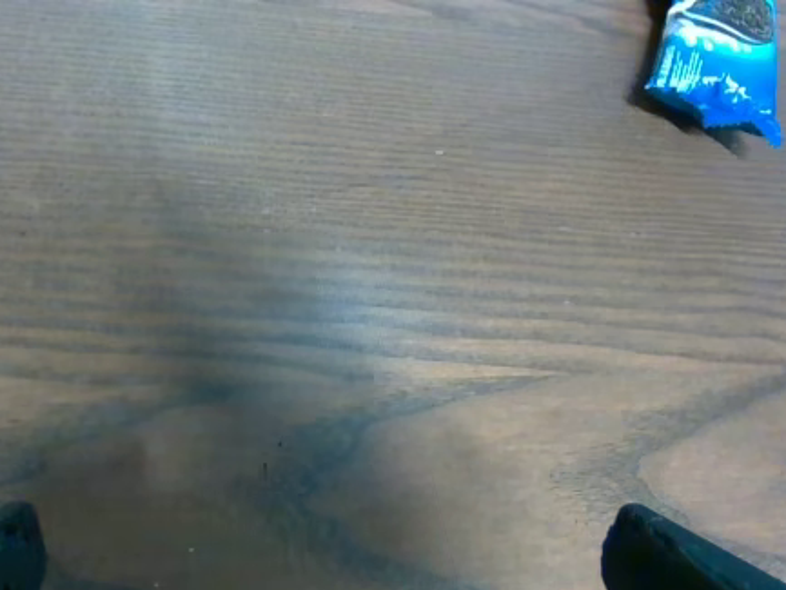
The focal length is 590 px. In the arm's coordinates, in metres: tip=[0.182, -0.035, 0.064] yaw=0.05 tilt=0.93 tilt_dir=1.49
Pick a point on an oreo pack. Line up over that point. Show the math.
Oreo pack: pixel (712, 78)
Going straight down, the gripper lands at: (266, 573)
Error right in the image ~ 0.189 m
Error up in the image ~ 0.207 m
Image right, in the arm's axes = (cos(yaw), sin(yaw)) = (cos(0.05), sin(0.05)) = (0.999, 0.050)
Image up, in the arm's axes = (-sin(yaw), cos(yaw)) = (-0.050, 0.999)
Move = error right * image right + error up * image up = 0.189 * (0.999, 0.050) + 0.207 * (-0.050, 0.999) = (0.178, 0.216) m
Target = tip + move = (0.182, -0.035) + (0.178, 0.216) = (0.360, 0.181) m
Length of the move = sqrt(0.178**2 + 0.216**2) = 0.280 m
Lined up already (within 0.02 m)? 0.280 >= 0.02, so no
